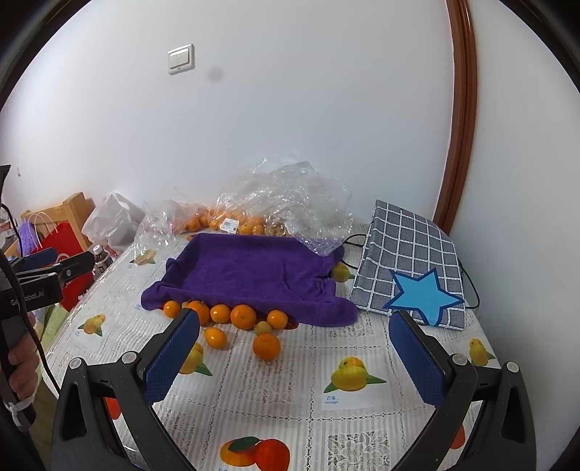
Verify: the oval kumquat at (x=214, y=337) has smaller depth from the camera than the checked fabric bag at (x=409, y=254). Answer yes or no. yes
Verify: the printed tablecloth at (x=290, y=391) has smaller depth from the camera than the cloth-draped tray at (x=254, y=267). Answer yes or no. yes
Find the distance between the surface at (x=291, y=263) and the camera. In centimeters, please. 49.8 cm
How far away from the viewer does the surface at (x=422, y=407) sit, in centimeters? 20.9 cm
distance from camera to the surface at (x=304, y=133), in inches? 21.7 in
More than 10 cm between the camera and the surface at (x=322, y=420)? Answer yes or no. yes
